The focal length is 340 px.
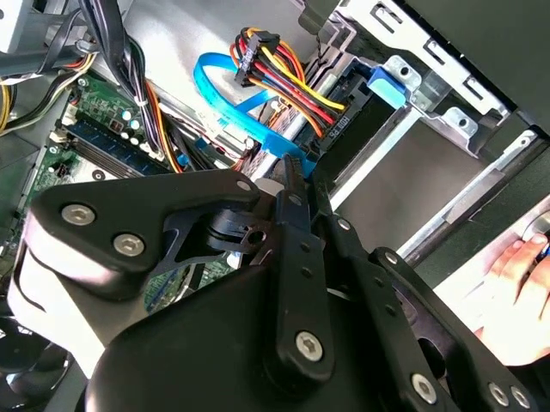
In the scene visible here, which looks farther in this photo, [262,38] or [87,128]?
[87,128]

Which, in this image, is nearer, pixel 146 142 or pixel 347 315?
pixel 347 315

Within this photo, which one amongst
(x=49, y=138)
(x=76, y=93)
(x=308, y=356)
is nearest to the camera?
(x=308, y=356)

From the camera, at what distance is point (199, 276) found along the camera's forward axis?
313mm

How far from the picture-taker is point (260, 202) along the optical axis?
0.12 metres

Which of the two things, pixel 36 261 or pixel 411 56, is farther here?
pixel 411 56

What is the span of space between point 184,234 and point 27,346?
303mm

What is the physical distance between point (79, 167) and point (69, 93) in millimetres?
67

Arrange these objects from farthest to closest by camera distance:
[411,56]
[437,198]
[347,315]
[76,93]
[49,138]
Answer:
[49,138] > [76,93] > [437,198] > [411,56] > [347,315]

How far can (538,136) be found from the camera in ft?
0.46

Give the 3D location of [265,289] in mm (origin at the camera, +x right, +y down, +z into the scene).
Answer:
(-2, 21, 85)

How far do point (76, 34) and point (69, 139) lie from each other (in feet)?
0.31

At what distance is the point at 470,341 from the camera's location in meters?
0.10

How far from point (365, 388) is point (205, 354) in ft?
0.11

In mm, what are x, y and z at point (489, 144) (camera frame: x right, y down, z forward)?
(91, -25, 142)

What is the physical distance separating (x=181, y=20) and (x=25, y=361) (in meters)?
0.32

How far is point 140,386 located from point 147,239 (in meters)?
0.03

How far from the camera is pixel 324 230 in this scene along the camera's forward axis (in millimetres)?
126

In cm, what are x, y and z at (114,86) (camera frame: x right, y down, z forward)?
(-13.6, -10.0, 28.9)

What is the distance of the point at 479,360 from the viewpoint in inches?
3.55

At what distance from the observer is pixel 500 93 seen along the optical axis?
13.1 cm

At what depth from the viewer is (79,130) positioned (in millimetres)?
276

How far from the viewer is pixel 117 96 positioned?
0.28 m
